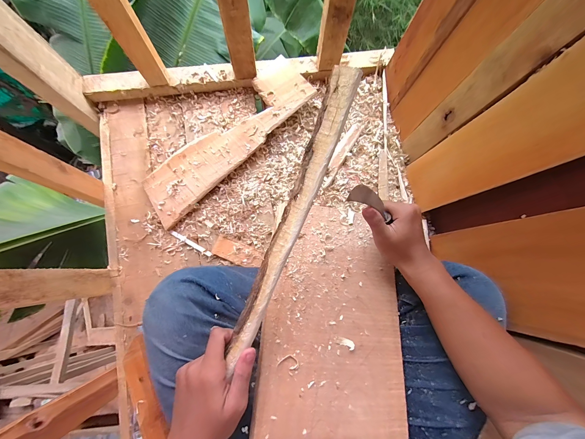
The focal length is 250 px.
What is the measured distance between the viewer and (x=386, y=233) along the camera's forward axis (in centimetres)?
31.8

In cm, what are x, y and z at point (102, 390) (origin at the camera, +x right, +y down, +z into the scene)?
(-35.9, 32.3, 46.8)

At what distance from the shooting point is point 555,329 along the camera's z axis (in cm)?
32.6

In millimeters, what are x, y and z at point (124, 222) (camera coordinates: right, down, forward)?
(-376, 7, 554)

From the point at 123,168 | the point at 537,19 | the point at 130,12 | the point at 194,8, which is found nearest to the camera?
the point at 537,19

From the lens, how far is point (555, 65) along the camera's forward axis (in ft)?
0.91

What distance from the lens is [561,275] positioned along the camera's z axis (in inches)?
12.40

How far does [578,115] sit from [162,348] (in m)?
0.53

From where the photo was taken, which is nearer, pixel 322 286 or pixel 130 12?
pixel 322 286

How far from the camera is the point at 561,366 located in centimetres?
32.6

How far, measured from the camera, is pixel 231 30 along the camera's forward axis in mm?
468

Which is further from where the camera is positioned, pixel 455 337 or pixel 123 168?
pixel 123 168

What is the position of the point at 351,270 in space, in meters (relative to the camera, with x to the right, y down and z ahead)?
(0.090, 0.078, 0.377)

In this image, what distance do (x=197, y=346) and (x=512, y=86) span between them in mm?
525

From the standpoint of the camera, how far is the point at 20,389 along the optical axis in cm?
131.3

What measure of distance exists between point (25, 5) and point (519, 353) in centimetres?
197.0

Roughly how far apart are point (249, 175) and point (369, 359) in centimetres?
43.8

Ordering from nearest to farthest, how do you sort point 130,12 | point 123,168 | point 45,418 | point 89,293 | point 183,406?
point 183,406
point 45,418
point 130,12
point 89,293
point 123,168

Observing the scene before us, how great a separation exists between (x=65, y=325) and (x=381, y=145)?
6.506 feet

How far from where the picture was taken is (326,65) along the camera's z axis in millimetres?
587

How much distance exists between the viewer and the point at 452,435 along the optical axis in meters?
0.34

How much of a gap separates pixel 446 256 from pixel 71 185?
0.76 m

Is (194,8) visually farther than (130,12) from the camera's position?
Yes
